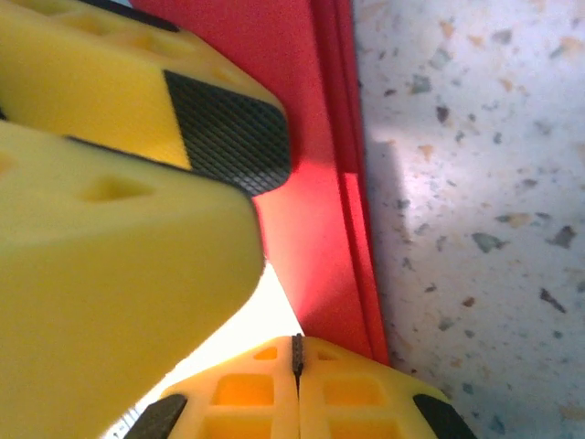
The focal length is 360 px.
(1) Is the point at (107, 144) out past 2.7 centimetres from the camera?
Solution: yes
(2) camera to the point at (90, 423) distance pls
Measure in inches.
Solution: 1.5 inches
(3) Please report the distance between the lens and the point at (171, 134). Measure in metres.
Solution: 0.063 metres
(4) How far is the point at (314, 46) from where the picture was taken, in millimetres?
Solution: 62 millimetres
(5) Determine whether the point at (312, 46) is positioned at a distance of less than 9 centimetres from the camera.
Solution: yes
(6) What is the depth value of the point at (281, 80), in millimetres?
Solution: 68 millimetres
